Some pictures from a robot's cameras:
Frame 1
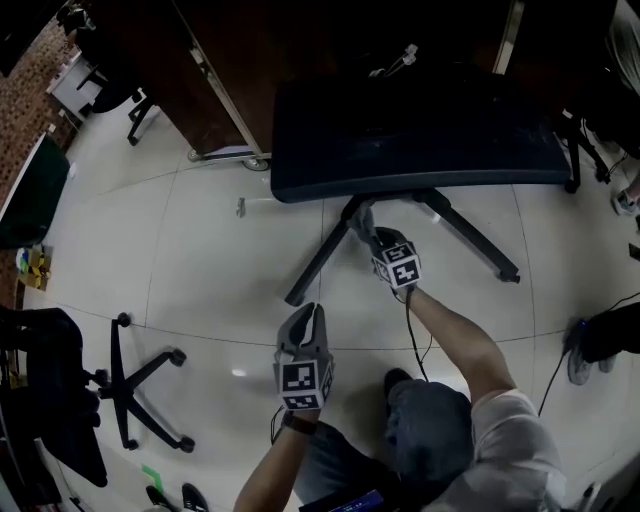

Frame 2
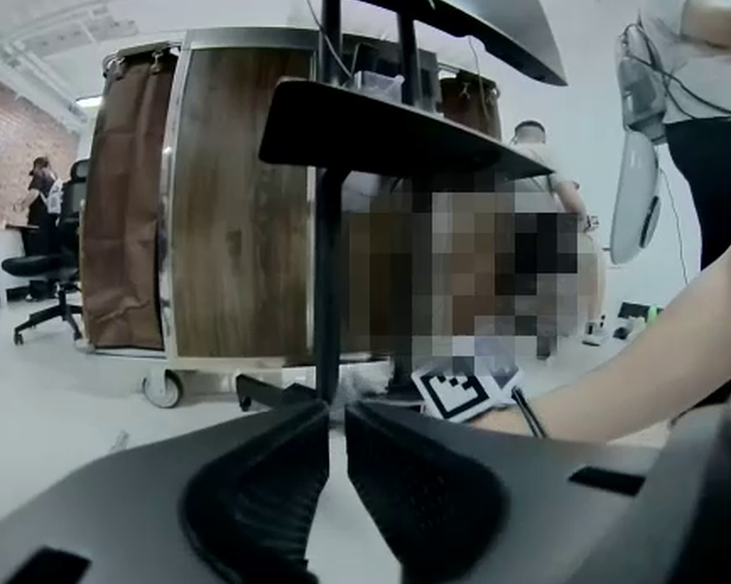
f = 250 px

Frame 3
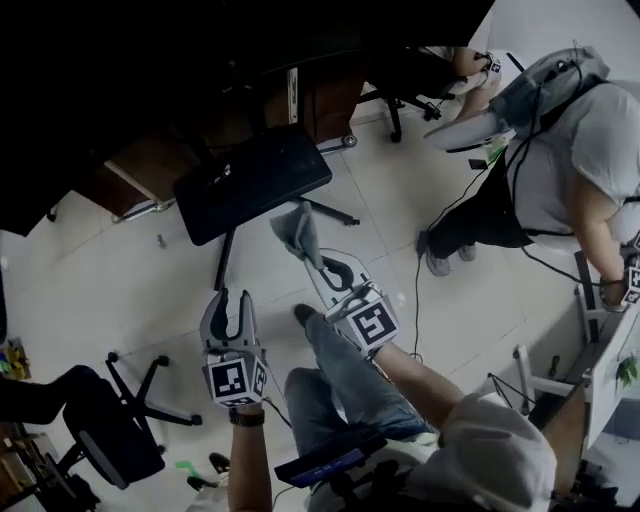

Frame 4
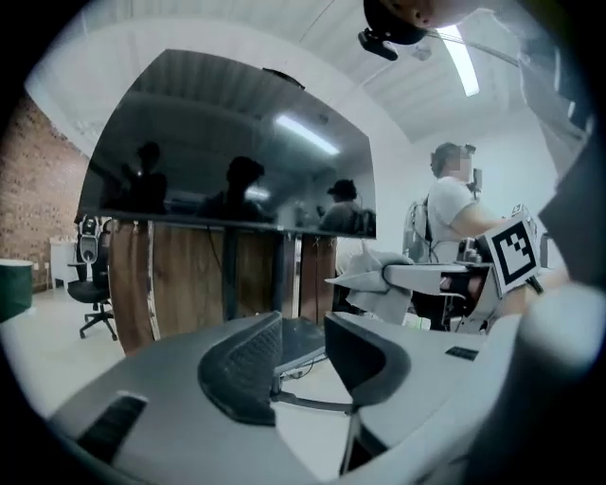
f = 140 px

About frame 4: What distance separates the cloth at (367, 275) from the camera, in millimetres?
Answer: ~178 mm
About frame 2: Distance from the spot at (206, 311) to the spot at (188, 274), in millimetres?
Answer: ~103 mm
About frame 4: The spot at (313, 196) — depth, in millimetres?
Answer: ~538 mm
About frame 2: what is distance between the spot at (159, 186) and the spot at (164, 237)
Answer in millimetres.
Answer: ~157 mm
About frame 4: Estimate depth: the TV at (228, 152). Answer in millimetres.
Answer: ~372 mm
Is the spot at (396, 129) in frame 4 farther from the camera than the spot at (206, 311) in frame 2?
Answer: Yes
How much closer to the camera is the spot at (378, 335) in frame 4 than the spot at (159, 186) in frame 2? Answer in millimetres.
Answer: 442 mm
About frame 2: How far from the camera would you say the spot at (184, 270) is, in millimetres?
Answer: ~523 mm
